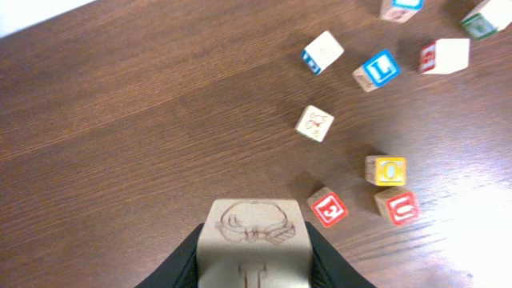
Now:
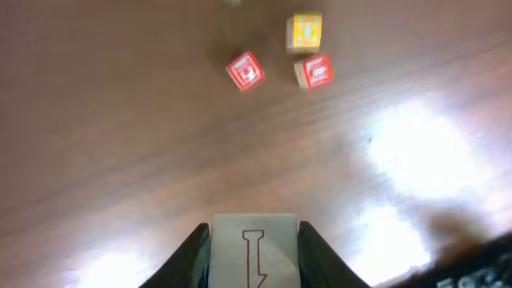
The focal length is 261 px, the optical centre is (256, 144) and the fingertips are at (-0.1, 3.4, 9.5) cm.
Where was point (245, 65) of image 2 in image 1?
[329, 204]
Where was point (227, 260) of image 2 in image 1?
out of view
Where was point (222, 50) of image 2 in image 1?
[303, 182]
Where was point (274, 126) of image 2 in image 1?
[357, 256]
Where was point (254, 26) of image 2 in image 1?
[334, 162]
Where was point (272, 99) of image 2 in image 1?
[354, 230]
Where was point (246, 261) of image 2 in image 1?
out of view
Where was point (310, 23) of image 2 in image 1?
[393, 166]
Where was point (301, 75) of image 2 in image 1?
[384, 208]
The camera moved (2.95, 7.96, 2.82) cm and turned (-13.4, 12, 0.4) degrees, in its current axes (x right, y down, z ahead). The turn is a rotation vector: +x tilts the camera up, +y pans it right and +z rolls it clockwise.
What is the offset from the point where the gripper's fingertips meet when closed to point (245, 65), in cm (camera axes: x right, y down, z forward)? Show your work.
In image 1: (329, 204)
Lens distortion: small
With the camera's turn undone = (329, 204) rotated by (13.4, -12, -0.4) degrees = (271, 140)
Disparity in y = 140 - 65 = 75 px
Pixels from centre = 140 - 144 = -4 px
Depth = (focal length * move down - pixels from centre * move ahead) / disparity = (261 * 7.96 - (-4) * 2.82) / 75 = (2077.56 - (-11.28)) / 75 = 2088.84 / 75 = 27.9 cm
Right of the camera = (x - centre x) * depth / focal length = (245 - 256) * 27.9 / 261 = -1.2 cm
Down from the camera = (y - centre y) * depth / focal length = (65 - 144) * 27.9 / 261 = -8.4 cm
Offset = (right, down, depth) - fingertips = (-1.2, -8.4, 27.9) - (-0.1, 3.4, 9.5) = (-1.1, -11.8, 18.4) cm
Between the fingers? no
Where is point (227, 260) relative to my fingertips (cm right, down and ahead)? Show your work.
In image 1: out of view, so can't triangulate
Depth by eye ~ 8.3 cm
Right of the camera = (x - centre x) * depth / focal length = (227 - 256) * 8.3 / 261 = -0.9 cm
Down from the camera = (y - centre y) * depth / focal length = (260 - 144) * 8.3 / 261 = 3.7 cm
Offset = (right, down, depth) - fingertips = (-0.9, 3.7, 8.3) - (-0.1, 3.4, 9.5) = (-0.8, 0.3, -1.2) cm
Between the fingers? yes
